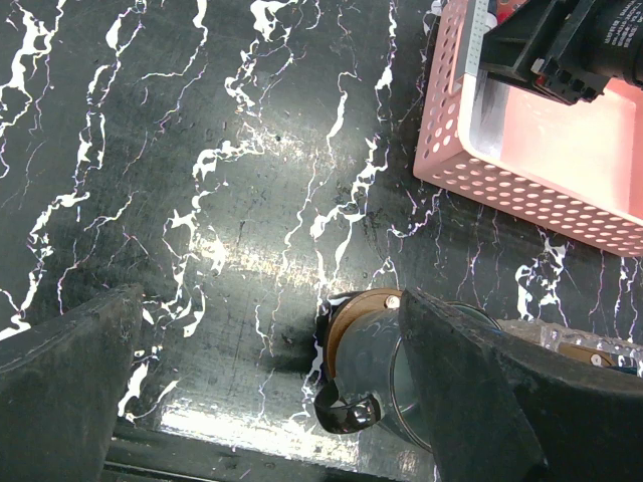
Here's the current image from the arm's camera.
<question>The spot at pixel (378,388) or the spot at pixel (10,453): which one is nearer the camera?
[A] the spot at pixel (10,453) [B] the spot at pixel (378,388)</question>
<answer>[A]</answer>
<question>what's the gap in depth from the spot at pixel (100,145) to the spot at pixel (498,209)
[A] 356 mm [B] 599 mm [C] 125 mm [D] 211 mm</question>
<answer>[C]</answer>
<question>Find the distance between the spot at pixel (171,243) and the camera.
[A] 1254 mm [B] 635 mm [C] 2475 mm [D] 322 mm</question>
<answer>[D]</answer>
